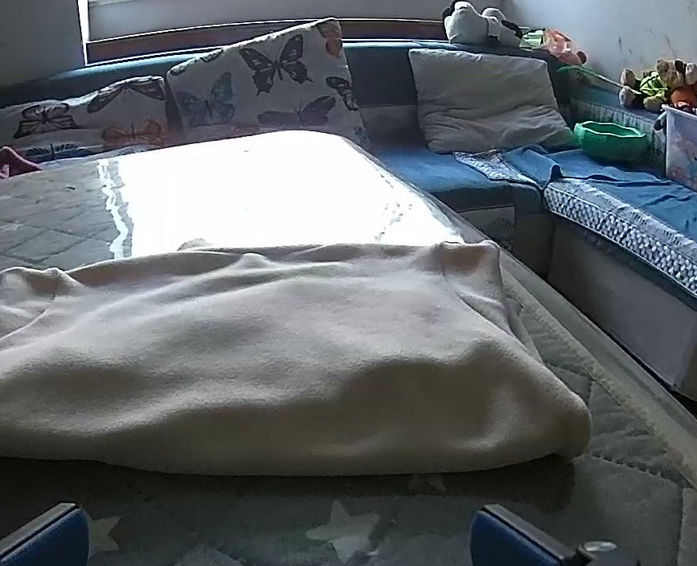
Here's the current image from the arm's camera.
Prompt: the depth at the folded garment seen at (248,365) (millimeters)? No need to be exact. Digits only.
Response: 232

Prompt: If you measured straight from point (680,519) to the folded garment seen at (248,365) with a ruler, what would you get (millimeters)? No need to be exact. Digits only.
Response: 180

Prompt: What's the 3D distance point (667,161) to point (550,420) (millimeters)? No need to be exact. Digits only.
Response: 1954

